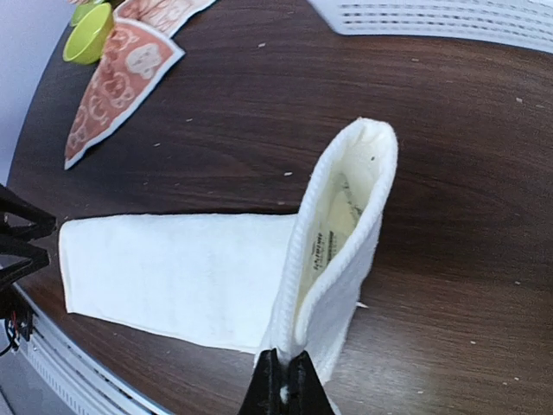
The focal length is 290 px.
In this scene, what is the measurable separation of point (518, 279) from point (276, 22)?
0.347 m

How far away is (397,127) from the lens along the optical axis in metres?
0.229

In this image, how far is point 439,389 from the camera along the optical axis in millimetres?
183

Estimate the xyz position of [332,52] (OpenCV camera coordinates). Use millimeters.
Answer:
(51, -150, 258)

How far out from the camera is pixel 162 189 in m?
0.293

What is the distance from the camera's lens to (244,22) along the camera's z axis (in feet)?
0.981

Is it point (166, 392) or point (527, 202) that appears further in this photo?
point (166, 392)

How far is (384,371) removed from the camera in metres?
0.201

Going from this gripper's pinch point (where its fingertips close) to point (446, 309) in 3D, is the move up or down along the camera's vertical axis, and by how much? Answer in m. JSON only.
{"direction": "down", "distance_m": 0.027}

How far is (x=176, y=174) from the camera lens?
290mm

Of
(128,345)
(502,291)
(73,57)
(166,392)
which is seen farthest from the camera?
(73,57)

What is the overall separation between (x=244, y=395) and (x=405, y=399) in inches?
5.69

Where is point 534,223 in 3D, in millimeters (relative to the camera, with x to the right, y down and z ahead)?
(211, 15, 180)

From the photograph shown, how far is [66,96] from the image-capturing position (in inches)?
15.99

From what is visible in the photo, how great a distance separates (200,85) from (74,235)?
0.828ft

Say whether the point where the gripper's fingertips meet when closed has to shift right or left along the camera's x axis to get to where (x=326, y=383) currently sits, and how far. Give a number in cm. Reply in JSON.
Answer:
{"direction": "right", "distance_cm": 3.6}

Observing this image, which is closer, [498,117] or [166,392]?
[498,117]

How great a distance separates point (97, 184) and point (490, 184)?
433 mm

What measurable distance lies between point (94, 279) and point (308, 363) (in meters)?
0.330

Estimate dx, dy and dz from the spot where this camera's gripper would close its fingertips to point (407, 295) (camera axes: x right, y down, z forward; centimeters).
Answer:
(9.7, 1.5, 11.5)

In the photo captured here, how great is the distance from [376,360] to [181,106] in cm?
31.7

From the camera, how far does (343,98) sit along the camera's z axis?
247mm

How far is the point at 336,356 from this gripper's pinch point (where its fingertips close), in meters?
0.143

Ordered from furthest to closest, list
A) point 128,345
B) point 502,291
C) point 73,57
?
point 73,57 > point 128,345 > point 502,291

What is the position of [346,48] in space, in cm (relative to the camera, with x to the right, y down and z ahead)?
(6.5, -15.3, 25.4)

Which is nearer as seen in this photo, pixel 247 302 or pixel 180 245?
pixel 247 302

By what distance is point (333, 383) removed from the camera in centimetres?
21.1
